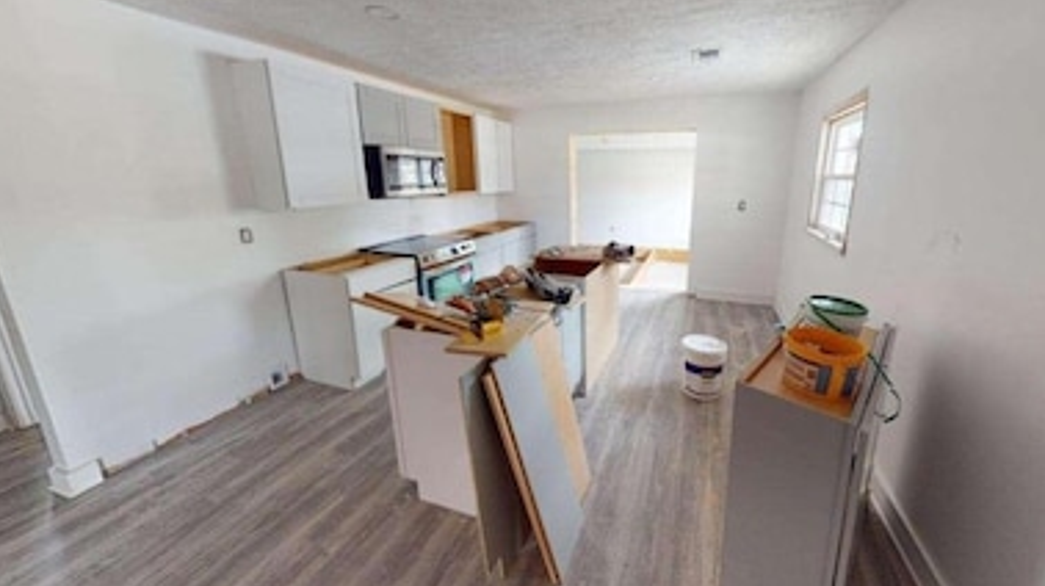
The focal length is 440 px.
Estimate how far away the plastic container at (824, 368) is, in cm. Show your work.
Edges: (783, 360), (866, 360)
Real size ≈ 24.1 cm
Apparent size = 866 - 783 = 83 px
Distance from the camera = focal length · real size / apparent size = 440 · 24.1 / 83 = 127.8 cm
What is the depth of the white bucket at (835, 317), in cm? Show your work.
Edges: (803, 304), (868, 322)
Real size ≈ 24.4 cm
Apparent size = √((868 - 803)² + (322 - 304)²) = 67 px
Distance from the camera = focal length · real size / apparent size = 440 · 24.4 / 67 = 160.2 cm
